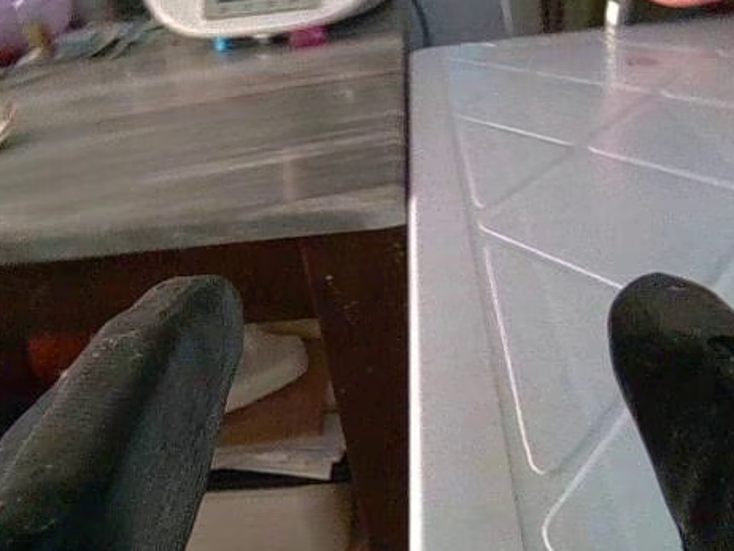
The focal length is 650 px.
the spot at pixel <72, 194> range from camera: 41cm
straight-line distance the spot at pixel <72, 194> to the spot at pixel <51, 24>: 53cm
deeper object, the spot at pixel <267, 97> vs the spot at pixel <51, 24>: the spot at pixel <51, 24>
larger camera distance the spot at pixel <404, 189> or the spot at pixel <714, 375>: the spot at pixel <404, 189>
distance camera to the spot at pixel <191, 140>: 47cm
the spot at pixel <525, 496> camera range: 17cm
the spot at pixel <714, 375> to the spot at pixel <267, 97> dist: 50cm
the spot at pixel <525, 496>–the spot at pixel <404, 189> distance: 22cm
